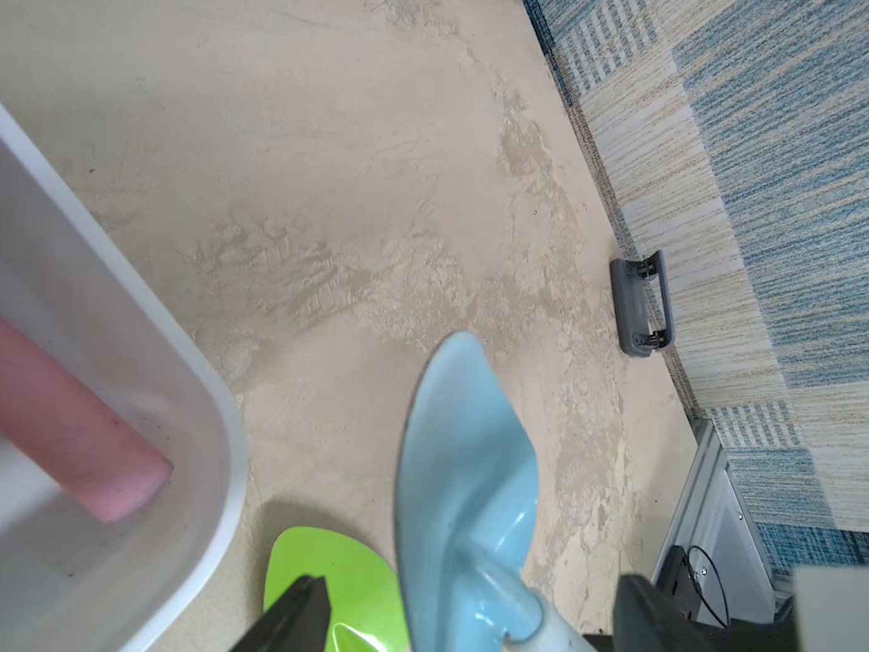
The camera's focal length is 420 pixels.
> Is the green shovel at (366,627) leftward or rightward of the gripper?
Relative to the gripper, the green shovel at (366,627) is on the left.
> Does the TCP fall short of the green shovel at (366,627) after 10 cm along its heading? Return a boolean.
false
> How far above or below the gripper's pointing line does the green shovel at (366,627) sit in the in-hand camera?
The up/down offset of the green shovel at (366,627) from the tool axis, in the gripper's own frame, is 12.4 cm down.
